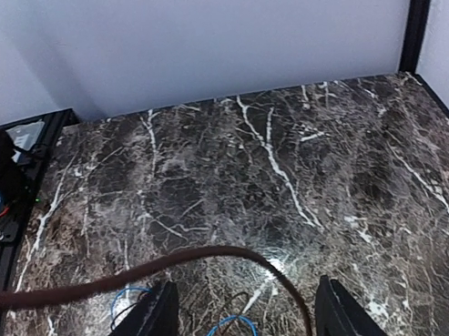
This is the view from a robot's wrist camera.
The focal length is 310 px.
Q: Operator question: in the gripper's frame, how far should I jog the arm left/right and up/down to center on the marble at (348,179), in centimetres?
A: Shift 14 cm to the right and 14 cm down.
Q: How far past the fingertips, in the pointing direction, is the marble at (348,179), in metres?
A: It's 0.27 m.
